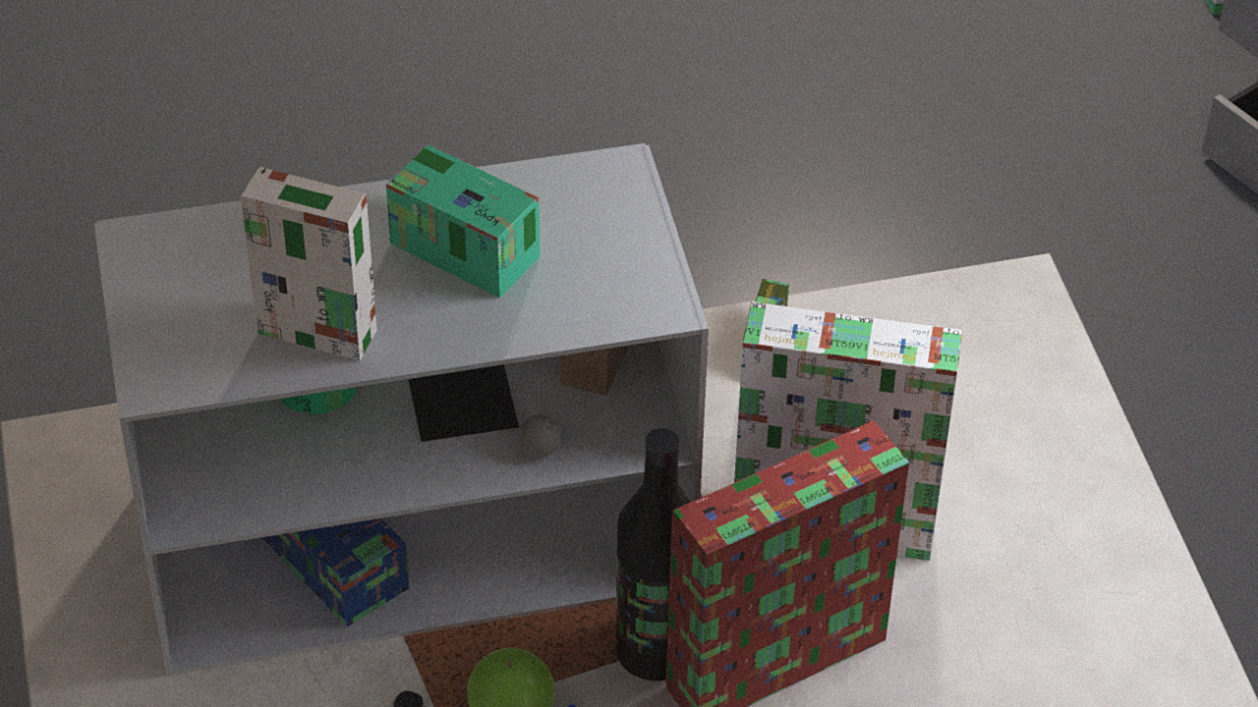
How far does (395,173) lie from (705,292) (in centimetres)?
49.5

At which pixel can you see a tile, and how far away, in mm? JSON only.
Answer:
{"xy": [463, 403], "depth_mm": 2623}

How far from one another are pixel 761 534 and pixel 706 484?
1.223ft

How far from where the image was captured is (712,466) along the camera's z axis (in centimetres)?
282.2

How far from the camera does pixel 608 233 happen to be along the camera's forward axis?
2.526 metres

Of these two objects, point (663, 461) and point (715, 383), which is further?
point (715, 383)

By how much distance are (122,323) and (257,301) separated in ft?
0.427

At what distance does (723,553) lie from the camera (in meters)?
2.424

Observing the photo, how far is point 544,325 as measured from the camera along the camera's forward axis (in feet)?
8.031

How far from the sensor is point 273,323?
241.9cm

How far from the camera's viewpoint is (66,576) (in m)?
2.718

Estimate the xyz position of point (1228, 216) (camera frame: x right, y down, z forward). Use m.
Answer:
(0.847, -0.194, 3.977)

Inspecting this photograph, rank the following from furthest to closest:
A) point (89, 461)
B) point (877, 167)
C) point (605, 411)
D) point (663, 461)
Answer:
1. point (877, 167)
2. point (89, 461)
3. point (605, 411)
4. point (663, 461)

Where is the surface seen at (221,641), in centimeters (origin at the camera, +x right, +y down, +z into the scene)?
(-38.5, 27.3, 265.9)

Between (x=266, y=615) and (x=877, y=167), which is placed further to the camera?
(x=877, y=167)

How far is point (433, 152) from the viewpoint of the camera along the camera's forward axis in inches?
97.84

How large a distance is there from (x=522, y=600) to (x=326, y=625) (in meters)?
0.188

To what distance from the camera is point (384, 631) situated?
8.758 ft
